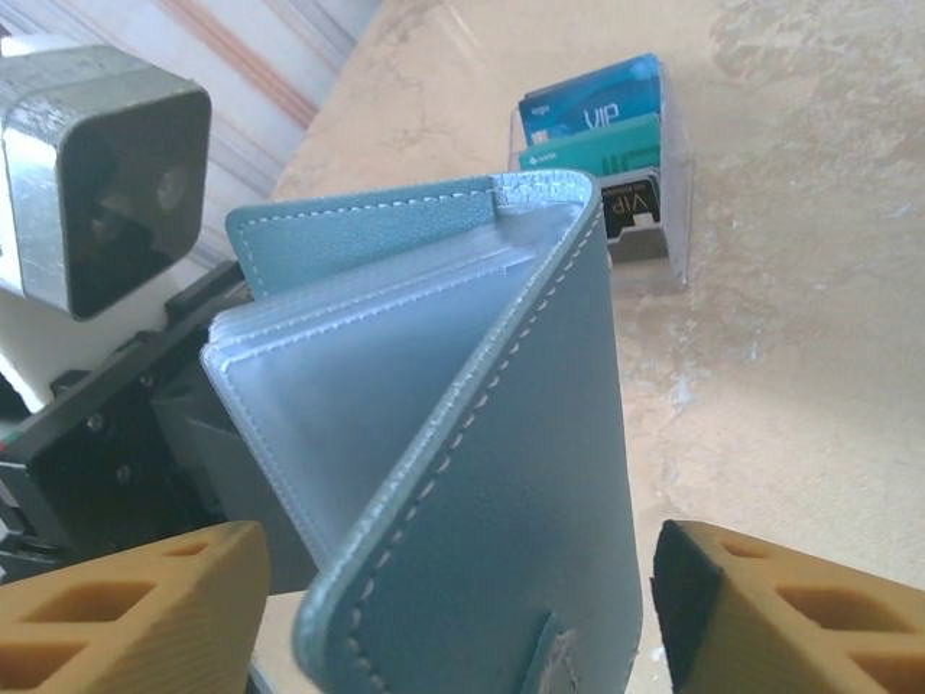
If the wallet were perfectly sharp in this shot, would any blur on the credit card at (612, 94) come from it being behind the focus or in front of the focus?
behind the focus
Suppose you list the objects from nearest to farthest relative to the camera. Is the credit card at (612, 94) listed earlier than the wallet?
no
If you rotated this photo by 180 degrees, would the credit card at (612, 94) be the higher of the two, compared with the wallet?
no
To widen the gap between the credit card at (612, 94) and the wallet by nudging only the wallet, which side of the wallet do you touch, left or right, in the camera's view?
right
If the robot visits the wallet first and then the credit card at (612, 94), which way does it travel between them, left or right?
right
